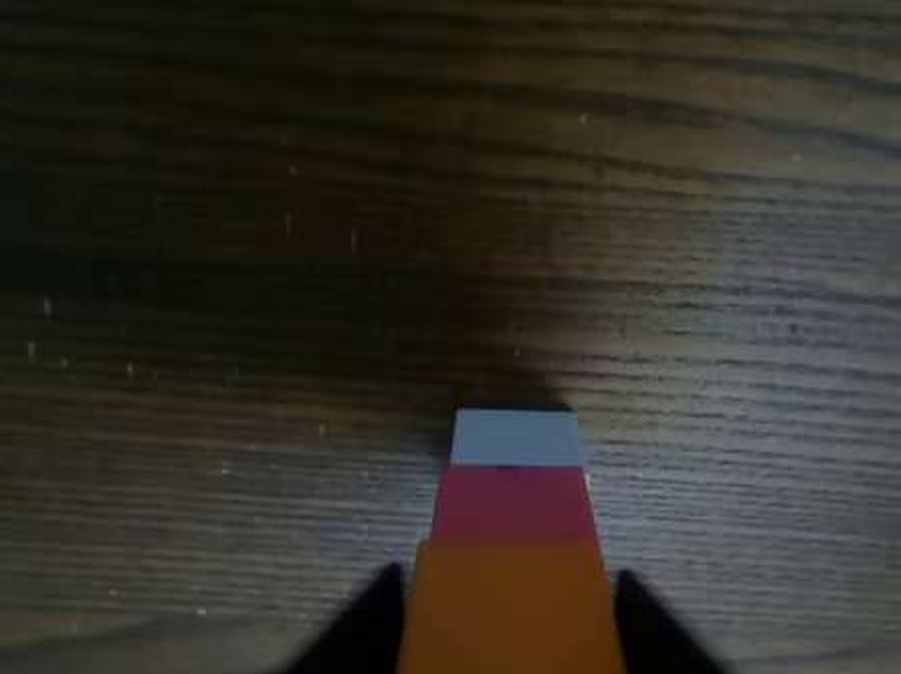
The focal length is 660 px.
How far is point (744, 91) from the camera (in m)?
0.121
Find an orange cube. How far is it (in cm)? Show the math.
Pixel: (510, 662)
Edges: (405, 633), (617, 633)
Span in the image = 617 - 405 = 212 px
True span ≈ 2.4 cm
Depth = focal length * true span / span in the image = 660 * 2.4 / 212 = 7.5 cm
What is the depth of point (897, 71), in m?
0.120
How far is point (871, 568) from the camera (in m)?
0.158
